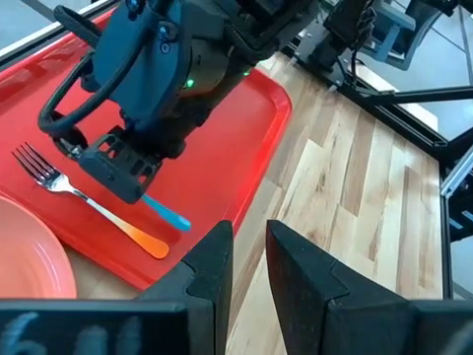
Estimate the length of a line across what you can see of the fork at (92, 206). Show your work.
True size ≈ 21.3 cm
Edges: (15, 151), (163, 258)
Apparent size = sqrt((163 - 15)^2 + (258 - 151)^2) = 183 px
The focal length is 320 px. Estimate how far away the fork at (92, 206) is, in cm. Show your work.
Distance = focal length * true size / apparent size = 320 * 21.3 / 183 = 37.2 cm
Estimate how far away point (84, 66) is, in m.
0.266
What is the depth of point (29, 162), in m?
0.368
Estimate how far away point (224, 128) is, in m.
0.525
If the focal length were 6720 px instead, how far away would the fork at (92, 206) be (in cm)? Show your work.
Distance = focal length * true size / apparent size = 6720 * 21.3 / 183 = 782.2 cm
